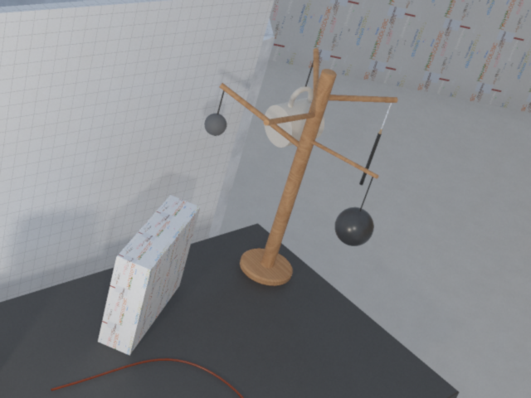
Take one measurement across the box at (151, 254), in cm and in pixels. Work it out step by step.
True span ≈ 26.5 cm
Endpoints: (126, 353), (167, 197)
Span in the image = sqrt((167 - 126)^2 + (353 - 197)^2) = 161 px
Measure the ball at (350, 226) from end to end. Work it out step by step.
True span ≈ 6.5 cm
Endpoints: (334, 226), (373, 226)
Span in the image = 373 - 334 = 39 px
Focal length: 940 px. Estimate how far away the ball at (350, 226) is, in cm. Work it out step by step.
Distance from the camera = focal length * true span / span in the image = 940 * 6.5 / 39 = 156.7 cm
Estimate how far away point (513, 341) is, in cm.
300.7
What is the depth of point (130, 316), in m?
1.449
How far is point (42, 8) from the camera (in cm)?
141.9
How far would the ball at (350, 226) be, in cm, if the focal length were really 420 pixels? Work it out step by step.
Distance from the camera = focal length * true span / span in the image = 420 * 6.5 / 39 = 70.0 cm
